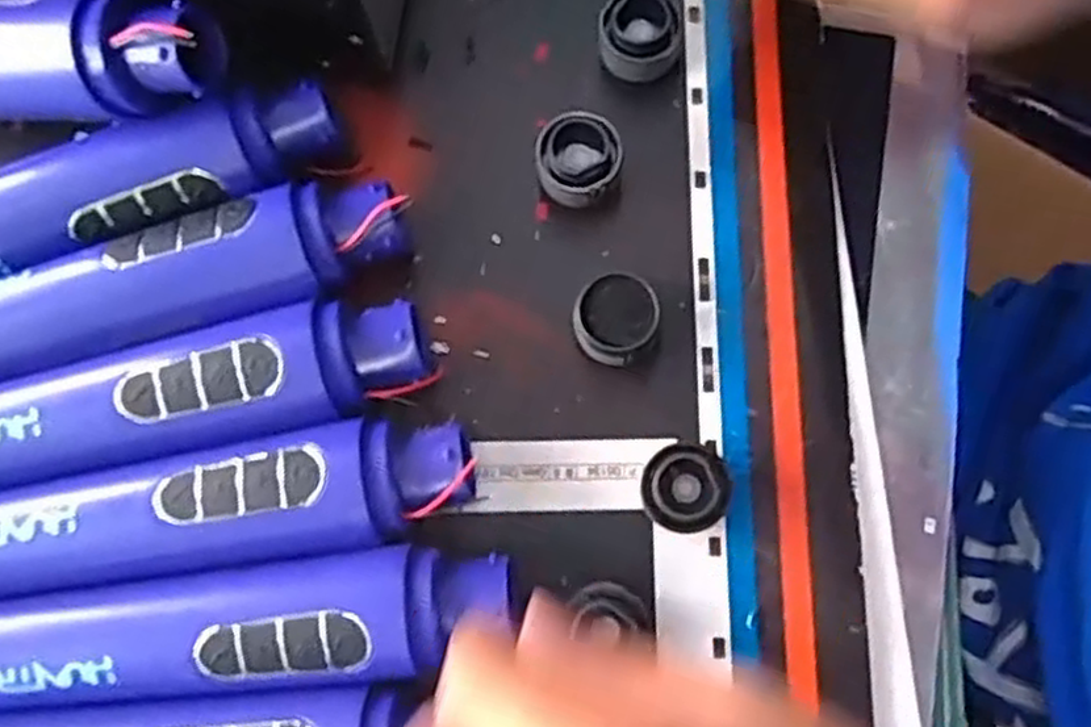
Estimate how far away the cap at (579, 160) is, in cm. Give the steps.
Endpoints: (578, 110), (578, 211)
Physical size ≈ 3.6 cm
Size in the image = 211 - 110 = 101 px
Focal length ≈ 920 px
Distance from the camera = focal length * physical size / size in the image = 920 * 3.6 / 101 = 32.8 cm
